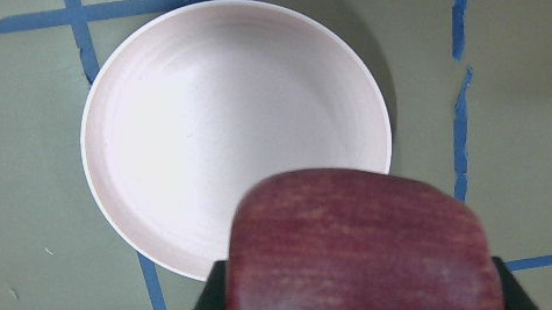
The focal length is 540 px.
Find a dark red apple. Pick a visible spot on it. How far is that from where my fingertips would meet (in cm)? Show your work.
Where the fingertips would meet: at (356, 284), depth ≈ 15.9 cm
Dark red apple: at (366, 305), depth ≈ 11.9 cm
Ahead = object depth - fingertip depth = 11.9 - 15.9 = -4.0 cm
Right of the fingertips ≈ -0.1 cm
Down from the fingertips ≈ -0.5 cm
Straight-line distance = √(ahead² + right² + down²) = √((-4.0)² + (-0.1)² + (-0.5)²) = 4.0 cm
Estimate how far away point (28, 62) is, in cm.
34.2
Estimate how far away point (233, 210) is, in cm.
38.8
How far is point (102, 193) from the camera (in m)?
0.356
